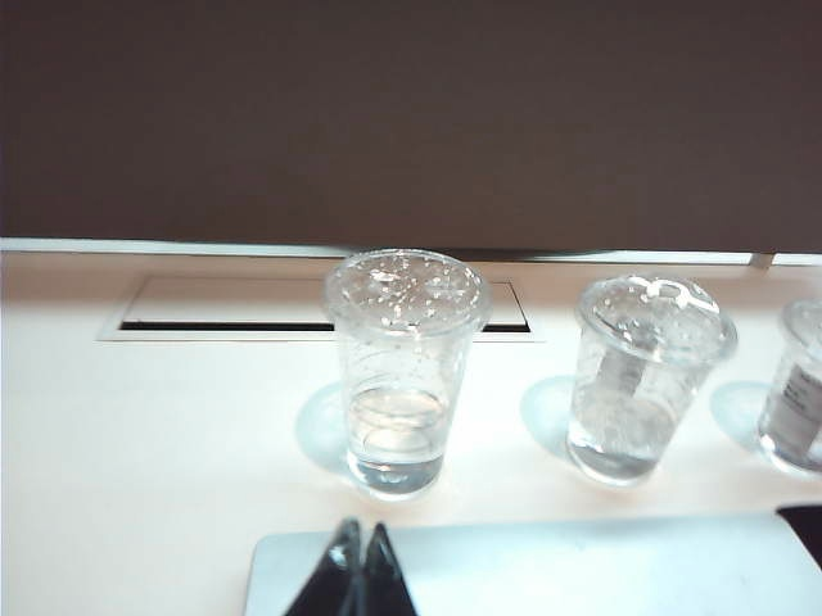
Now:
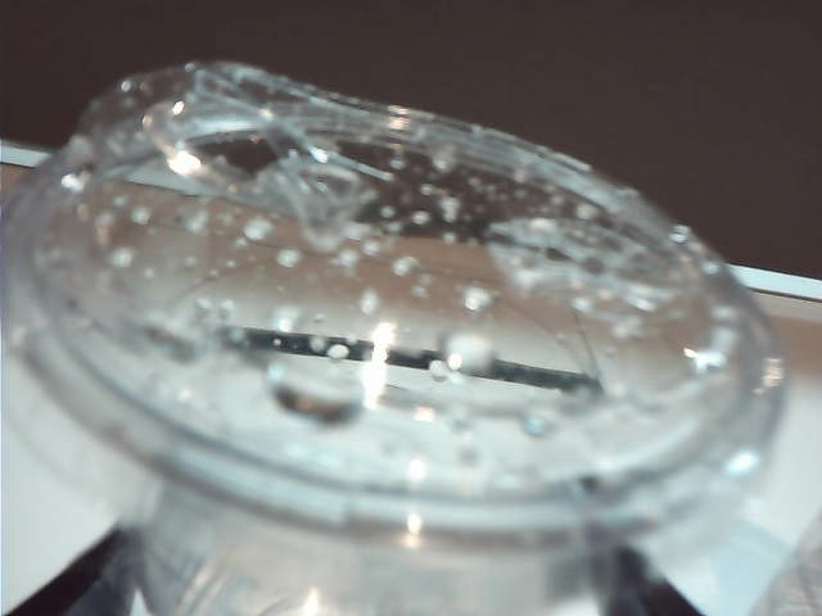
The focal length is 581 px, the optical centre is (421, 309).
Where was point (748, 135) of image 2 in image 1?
[602, 175]
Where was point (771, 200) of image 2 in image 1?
[627, 208]
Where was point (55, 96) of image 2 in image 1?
[207, 210]
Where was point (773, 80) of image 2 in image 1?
[608, 144]
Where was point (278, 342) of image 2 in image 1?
hidden
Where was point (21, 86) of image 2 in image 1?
[188, 207]
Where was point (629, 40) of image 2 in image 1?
[522, 137]
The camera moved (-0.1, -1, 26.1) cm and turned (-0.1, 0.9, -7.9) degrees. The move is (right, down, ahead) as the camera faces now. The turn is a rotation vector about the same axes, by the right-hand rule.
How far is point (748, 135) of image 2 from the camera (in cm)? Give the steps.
Match in image 1: (602, 175)
Lens distortion: small
Corrected for the turn = (602, 175) rotated by (0.1, -0.9, 7.9) degrees = (609, 200)
Shift in x = 609 − 748 = -139 px
Pixels from centre = 609 − 421 = 188 px
Depth = (focal length × move right − pixels from centre × move ahead) ÷ shift = (581 × (-0.1) − 188 × 26.1) ÷ (-139) = (-58.1 − 4906.8) ÷ (-139) = -4964.9 ÷ (-139) = 35.7 cm
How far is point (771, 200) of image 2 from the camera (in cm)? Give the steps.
Match in image 1: (627, 208)
Lens distortion: small
Corrected for the turn = (627, 208) rotated by (0.1, -0.9, 7.9) degrees = (629, 236)
Shift in x = 629 − 771 = -142 px
Pixels from centre = 629 − 421 = 208 px
Depth = (focal length × move right − pixels from centre × move ahead) ÷ shift = (581 × (-0.1) − 208 × 26.1) ÷ (-142) = (-58.1 − 5428.8) ÷ (-142) = -5486.9 ÷ (-142) = 38.6 cm
